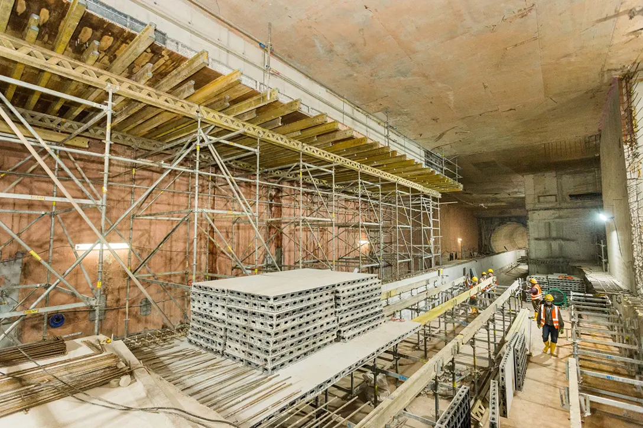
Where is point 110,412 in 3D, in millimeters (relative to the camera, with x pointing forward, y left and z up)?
(2533, 1789, -1691)

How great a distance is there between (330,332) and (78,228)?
6615mm

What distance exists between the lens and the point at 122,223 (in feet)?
25.2

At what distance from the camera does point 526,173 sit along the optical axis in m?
20.6

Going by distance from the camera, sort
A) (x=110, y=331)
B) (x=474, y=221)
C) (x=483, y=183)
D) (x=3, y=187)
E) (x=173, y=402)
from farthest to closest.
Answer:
(x=474, y=221)
(x=483, y=183)
(x=110, y=331)
(x=3, y=187)
(x=173, y=402)

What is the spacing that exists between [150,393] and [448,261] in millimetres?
22998

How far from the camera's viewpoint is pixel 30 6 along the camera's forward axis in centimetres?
394

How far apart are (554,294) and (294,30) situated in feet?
50.3

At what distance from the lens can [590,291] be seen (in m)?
13.0

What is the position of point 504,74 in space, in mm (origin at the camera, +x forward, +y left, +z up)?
(9422, -5777, 4424)

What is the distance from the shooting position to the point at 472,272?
18.3 m

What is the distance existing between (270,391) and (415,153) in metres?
15.3

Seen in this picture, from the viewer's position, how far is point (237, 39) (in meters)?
8.30

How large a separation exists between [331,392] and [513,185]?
24.1 metres

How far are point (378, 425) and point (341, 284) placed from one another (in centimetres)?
210

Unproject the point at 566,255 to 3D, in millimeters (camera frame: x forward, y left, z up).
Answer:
(18797, -15435, -2607)

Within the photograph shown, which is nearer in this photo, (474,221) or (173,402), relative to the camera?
(173,402)

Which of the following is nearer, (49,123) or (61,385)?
(61,385)

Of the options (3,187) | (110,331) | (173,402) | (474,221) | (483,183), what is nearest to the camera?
(173,402)

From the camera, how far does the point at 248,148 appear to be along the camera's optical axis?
6848 millimetres

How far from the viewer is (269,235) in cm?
1238

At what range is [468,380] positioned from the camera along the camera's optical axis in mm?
7582

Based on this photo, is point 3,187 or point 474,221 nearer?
point 3,187
